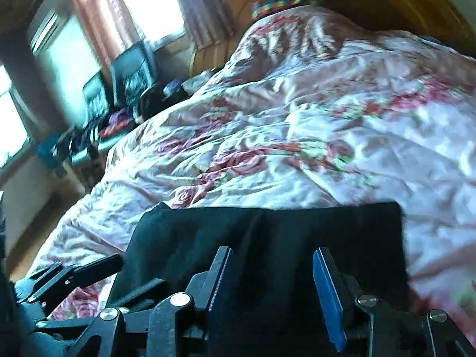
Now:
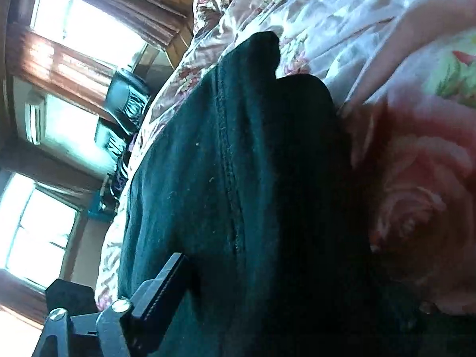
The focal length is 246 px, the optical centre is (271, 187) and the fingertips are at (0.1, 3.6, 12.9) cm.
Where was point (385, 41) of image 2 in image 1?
[442, 254]
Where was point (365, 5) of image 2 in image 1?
[433, 197]
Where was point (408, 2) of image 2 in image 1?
[463, 223]
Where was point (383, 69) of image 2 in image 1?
[432, 269]
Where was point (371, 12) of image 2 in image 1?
[436, 209]
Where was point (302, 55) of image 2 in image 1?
[370, 199]
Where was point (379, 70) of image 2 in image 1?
[430, 269]
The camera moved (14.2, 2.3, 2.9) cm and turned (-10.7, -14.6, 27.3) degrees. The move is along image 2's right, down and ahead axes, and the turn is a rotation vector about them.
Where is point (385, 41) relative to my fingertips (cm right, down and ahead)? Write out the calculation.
In image 1: (442, 254)
Lens distortion: too large to triangulate
Estimated depth: about 11.0 cm
Right of the camera: about 6.5 cm
Down from the camera: about -8.3 cm
Offset = (right, down, depth) - fingertips = (6.5, -8.3, 11.0) - (0.1, 3.6, 12.9) = (6.4, -11.9, -1.9) cm
Is that point where the fingertips would close? no
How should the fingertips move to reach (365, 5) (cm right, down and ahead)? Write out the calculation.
In image 1: (433, 197)
Lens distortion: too large to triangulate
Estimated depth: about 15.4 cm
Right of the camera: about 7.9 cm
Down from the camera: about -15.5 cm
Offset = (right, down, depth) - fingertips = (7.9, -15.5, 15.4) - (0.1, 3.6, 12.9) = (7.8, -19.1, 2.5) cm
Is that point where the fingertips would close? no
